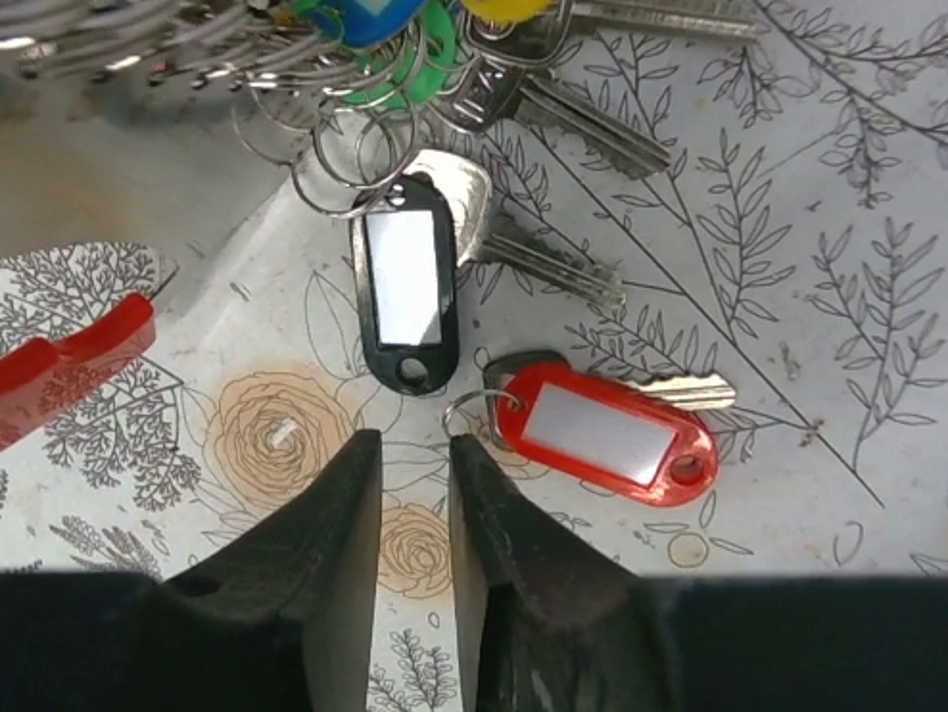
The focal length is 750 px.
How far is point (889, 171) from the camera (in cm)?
13.9
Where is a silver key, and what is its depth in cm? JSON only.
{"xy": [609, 2], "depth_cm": 13.8}
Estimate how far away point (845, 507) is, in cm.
16.1
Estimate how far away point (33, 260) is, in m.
0.179
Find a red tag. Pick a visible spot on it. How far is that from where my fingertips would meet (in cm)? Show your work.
Where the fingertips would meet: pixel (414, 450), depth ≈ 14.9 cm
Red tag: pixel (584, 425), depth ≈ 16.3 cm
Forward = object depth - fingertip depth = 16.3 - 14.9 = 1.4 cm
Right of the fingertips ≈ 3.7 cm
Down from the fingertips ≈ -0.4 cm
Distance = sqrt(forward^2 + right^2 + down^2) = sqrt(1.4^2 + 3.7^2 + (-0.4)^2) = 4.0 cm
